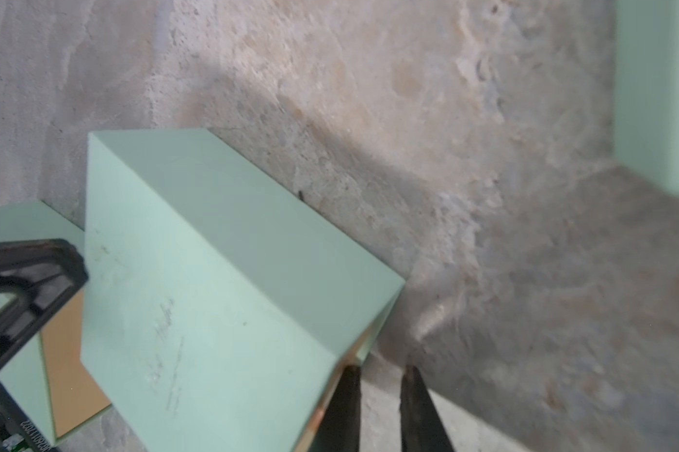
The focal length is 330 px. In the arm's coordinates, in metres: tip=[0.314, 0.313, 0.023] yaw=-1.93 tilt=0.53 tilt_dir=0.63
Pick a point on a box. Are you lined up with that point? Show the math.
Box: at (237, 300)
Going straight down, the gripper lands at: (399, 366)
Gap right in the picture: about -0.030 m
Gap up in the picture: about 0.029 m
Picture right, in the arm's axes = (cos(yaw), sin(yaw)) = (cos(-1.93), sin(-1.93)) = (-0.352, -0.936)
Picture up, in the arm's axes = (-sin(yaw), cos(yaw)) = (0.936, -0.352)
Move = gap right * picture right + gap up * picture up = -0.030 * (-0.352, -0.936) + 0.029 * (0.936, -0.352) = (0.038, 0.018) m
New position = tip + move = (0.314, 0.313) + (0.038, 0.018) = (0.352, 0.331) m
Length of the move = sqrt(0.038^2 + 0.018^2) = 0.042 m
Lined up (within 0.02 m)? 0.042 >= 0.02, so no
